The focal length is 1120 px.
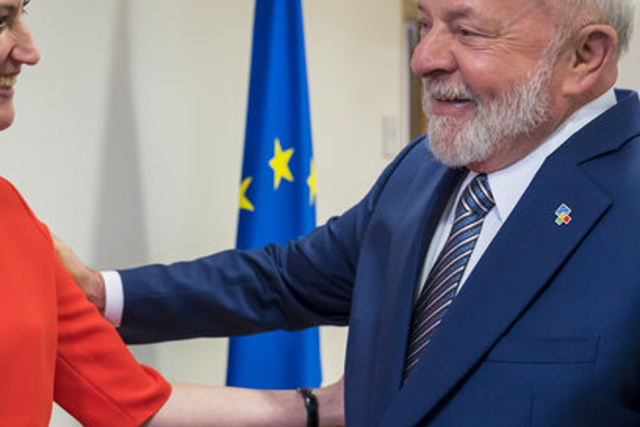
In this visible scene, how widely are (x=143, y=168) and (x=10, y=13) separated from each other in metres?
1.48

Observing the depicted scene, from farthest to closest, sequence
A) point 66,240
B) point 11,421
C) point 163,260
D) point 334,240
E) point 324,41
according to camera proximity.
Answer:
point 324,41 > point 163,260 > point 66,240 > point 334,240 > point 11,421

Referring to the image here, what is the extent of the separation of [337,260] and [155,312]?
0.32 meters

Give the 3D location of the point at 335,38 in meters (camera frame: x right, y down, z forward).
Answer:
(0.06, -0.68, 4.38)

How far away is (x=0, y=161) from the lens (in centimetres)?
224

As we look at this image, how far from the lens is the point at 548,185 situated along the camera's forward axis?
4.77ft

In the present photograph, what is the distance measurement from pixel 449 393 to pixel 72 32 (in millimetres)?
1470

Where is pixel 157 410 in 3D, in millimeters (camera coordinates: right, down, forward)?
(-254, 309, 1729)

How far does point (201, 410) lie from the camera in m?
1.80

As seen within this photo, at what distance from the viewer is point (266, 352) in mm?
2819

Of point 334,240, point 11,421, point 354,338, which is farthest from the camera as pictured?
point 334,240

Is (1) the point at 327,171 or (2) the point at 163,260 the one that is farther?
(1) the point at 327,171

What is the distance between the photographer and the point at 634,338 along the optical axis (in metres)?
1.34

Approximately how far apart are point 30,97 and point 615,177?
1.36 metres

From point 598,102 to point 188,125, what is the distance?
1.72 m

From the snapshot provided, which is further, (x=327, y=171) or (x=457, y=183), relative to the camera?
(x=327, y=171)

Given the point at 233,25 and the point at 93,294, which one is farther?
the point at 233,25

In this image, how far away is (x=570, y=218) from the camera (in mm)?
1421

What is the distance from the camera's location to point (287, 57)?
2.93 meters

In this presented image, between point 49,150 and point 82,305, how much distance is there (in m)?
0.86

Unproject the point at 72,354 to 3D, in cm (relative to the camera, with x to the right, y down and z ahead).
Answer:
(-36, 21, 162)

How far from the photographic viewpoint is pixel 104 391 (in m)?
1.66

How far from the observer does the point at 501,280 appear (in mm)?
1413
